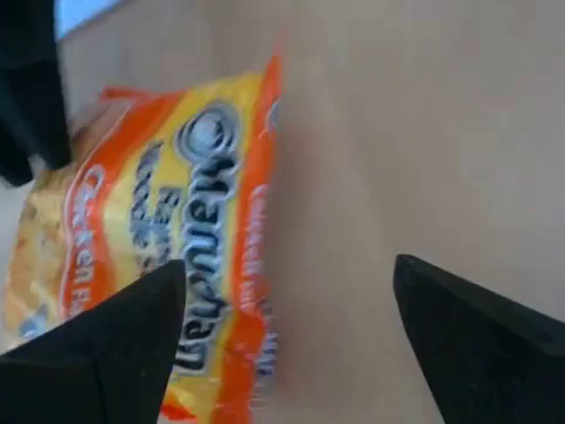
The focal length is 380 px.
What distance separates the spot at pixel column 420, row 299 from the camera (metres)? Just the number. 0.094
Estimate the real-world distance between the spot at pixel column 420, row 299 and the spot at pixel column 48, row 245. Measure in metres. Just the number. 0.124
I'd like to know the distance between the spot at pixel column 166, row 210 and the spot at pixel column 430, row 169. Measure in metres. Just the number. 0.094
